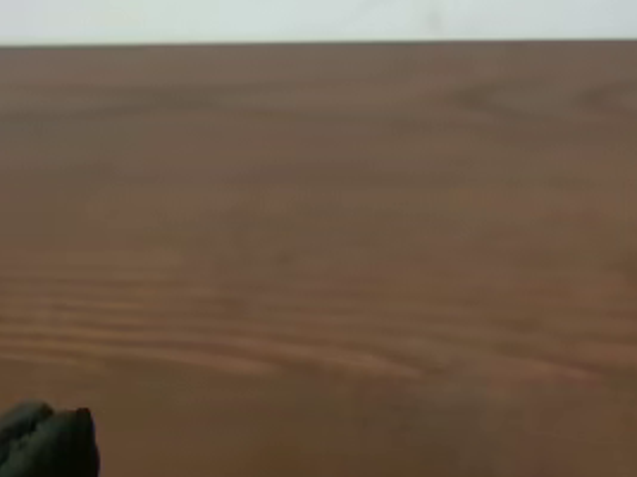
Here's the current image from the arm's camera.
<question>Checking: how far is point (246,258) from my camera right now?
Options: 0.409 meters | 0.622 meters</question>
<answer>0.409 meters</answer>
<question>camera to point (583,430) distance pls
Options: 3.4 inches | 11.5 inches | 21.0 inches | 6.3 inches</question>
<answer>11.5 inches</answer>
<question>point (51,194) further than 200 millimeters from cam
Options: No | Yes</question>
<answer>Yes</answer>
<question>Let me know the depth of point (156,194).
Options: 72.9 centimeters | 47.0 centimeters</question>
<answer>47.0 centimeters</answer>
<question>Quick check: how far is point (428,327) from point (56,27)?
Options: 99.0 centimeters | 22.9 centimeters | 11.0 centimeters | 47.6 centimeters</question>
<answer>47.6 centimeters</answer>
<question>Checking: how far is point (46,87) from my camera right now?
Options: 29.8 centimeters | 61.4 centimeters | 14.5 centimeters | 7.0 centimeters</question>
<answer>61.4 centimeters</answer>
